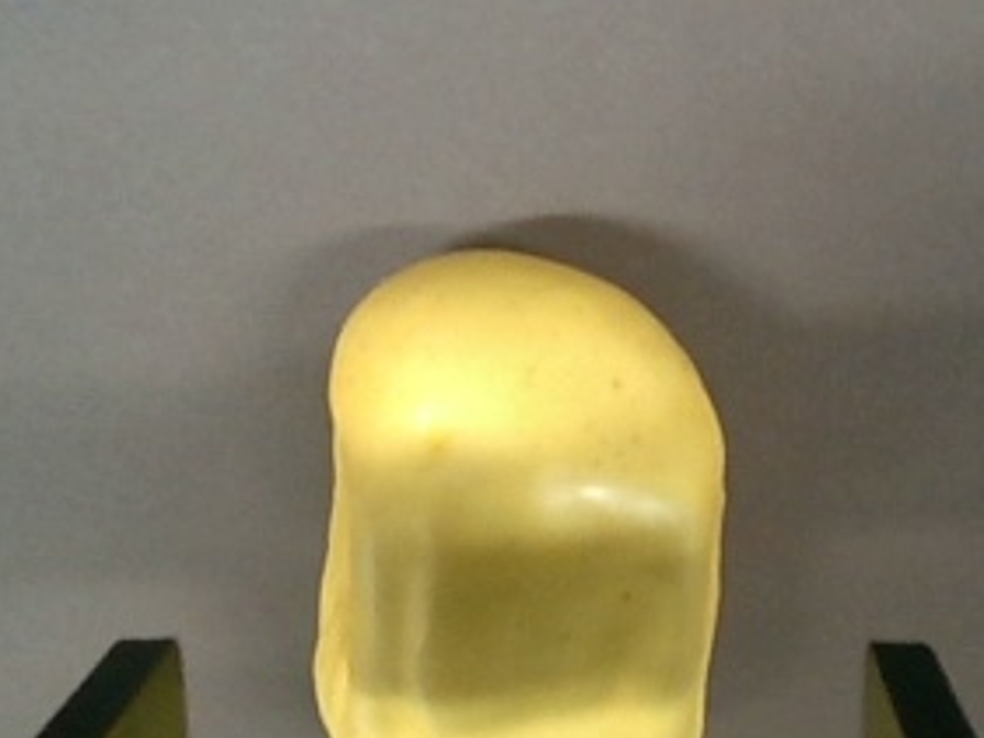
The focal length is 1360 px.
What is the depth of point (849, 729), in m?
0.218
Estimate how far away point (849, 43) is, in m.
0.182
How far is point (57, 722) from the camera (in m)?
0.132
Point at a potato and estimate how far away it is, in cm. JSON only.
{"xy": [520, 571], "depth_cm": 17.0}
